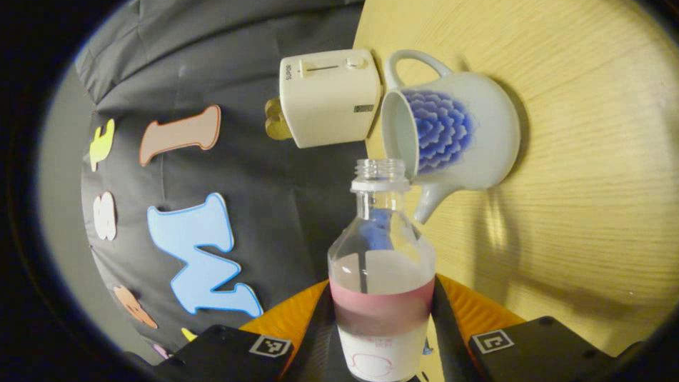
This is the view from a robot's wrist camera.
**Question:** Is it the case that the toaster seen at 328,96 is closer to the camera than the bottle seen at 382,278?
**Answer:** Nope

